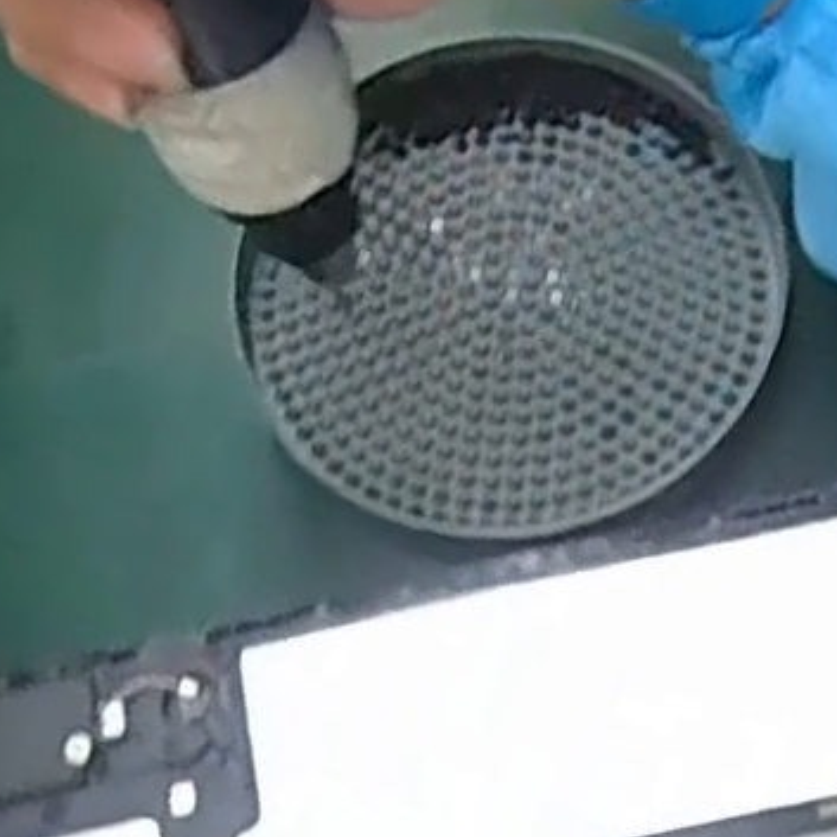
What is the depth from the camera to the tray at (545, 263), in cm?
33.2
